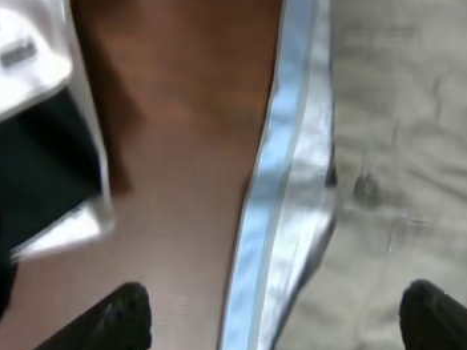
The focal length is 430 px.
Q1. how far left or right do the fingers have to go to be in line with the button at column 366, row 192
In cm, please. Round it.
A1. 5 centimetres to the right

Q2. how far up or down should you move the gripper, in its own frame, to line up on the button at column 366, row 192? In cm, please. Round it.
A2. 6 centimetres down

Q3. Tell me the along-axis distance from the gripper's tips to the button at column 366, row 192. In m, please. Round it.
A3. roughly 0.15 metres

